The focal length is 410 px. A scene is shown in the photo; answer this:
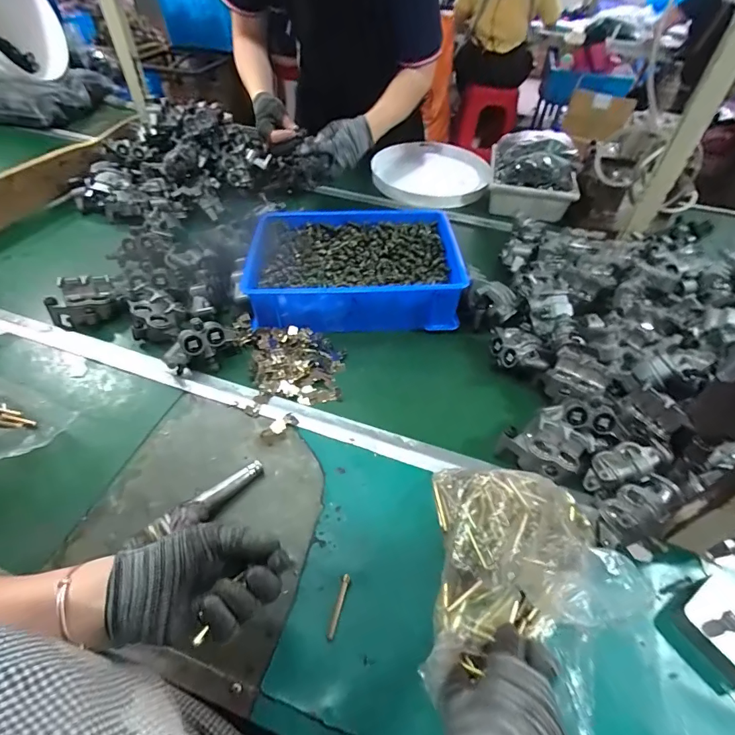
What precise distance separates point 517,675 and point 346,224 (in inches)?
28.14

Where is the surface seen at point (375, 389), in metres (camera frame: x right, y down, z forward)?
(0.013, 0.034, 0.648)

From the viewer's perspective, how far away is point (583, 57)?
7.235ft

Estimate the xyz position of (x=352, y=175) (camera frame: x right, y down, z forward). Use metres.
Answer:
(-0.043, -0.559, 1.205)

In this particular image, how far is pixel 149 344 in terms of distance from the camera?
2.198 ft

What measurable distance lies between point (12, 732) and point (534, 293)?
2.405 ft

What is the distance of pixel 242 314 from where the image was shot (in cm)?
71.6

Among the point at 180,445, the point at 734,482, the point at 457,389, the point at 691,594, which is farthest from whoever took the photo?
the point at 457,389

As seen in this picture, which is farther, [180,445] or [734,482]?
[180,445]

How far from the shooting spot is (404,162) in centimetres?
120.2

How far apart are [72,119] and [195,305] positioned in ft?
3.465

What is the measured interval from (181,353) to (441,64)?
2.376 m

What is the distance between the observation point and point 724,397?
302 millimetres

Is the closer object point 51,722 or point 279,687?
point 51,722

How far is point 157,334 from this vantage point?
66.0 centimetres

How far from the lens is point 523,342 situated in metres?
0.629

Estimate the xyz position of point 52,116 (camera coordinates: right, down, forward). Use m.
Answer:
(-0.934, -0.746, 1.229)

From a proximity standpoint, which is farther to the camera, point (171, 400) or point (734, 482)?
point (171, 400)

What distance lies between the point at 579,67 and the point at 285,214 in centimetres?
230.9

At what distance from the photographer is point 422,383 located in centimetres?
66.4

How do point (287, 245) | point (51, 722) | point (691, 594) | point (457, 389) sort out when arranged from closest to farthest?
point (51, 722) → point (691, 594) → point (457, 389) → point (287, 245)

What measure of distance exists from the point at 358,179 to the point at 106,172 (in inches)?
25.27

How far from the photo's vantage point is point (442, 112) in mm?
2501
